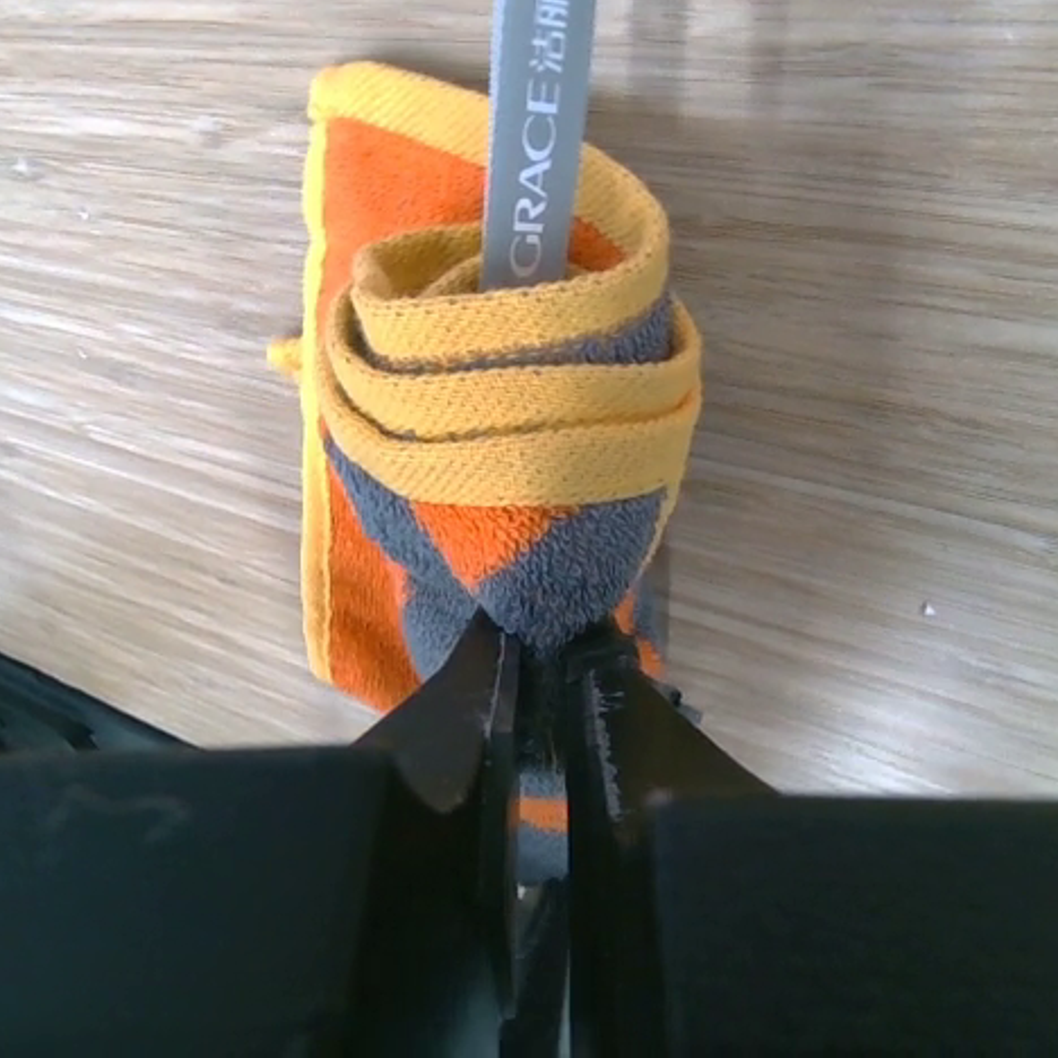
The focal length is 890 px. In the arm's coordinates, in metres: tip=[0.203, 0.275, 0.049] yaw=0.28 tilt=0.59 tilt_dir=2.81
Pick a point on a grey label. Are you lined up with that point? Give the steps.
Grey label: pixel (543, 30)
Where the gripper would land: (640, 520)
Error right in the image ≈ 0.001 m
Error up in the image ≈ 0.088 m
Image right, in the arm's axes = (cos(yaw), sin(yaw)) = (cos(0.28), sin(0.28)) = (0.961, 0.276)
Image up, in the arm's axes = (-sin(yaw), cos(yaw)) = (-0.276, 0.961)
Move = error right × image right + error up × image up = 0.001 × (0.961, 0.276) + 0.088 × (-0.276, 0.961) = (-0.023, 0.085) m
Target = tip + move = (0.203, 0.275) + (-0.023, 0.085) = (0.180, 0.360) m
Length of the move = √((-0.023)² + 0.085²) = 0.088 m
Lined up (within 0.02 m)? 0.088 ≥ 0.02, so no
